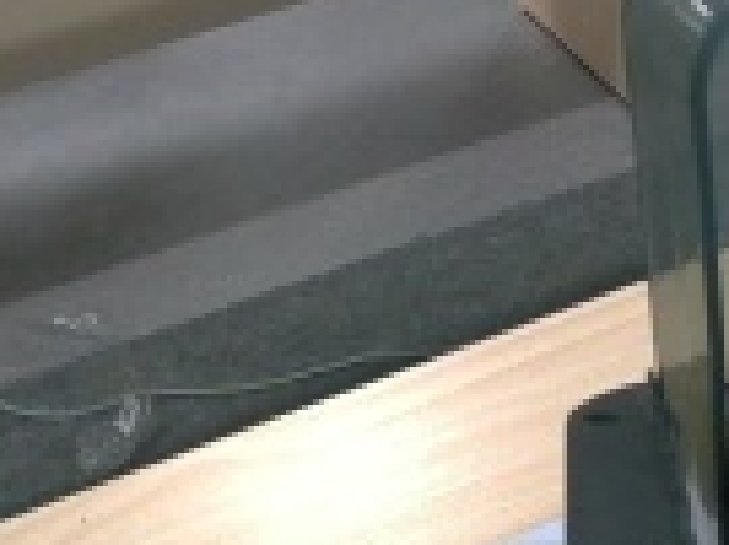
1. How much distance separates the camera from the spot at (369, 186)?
179.9 cm
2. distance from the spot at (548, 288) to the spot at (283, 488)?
117.3 cm
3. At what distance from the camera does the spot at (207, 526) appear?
32.2 cm
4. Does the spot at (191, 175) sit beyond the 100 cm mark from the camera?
yep
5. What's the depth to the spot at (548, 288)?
147.1 cm
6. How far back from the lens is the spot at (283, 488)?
32.6 cm
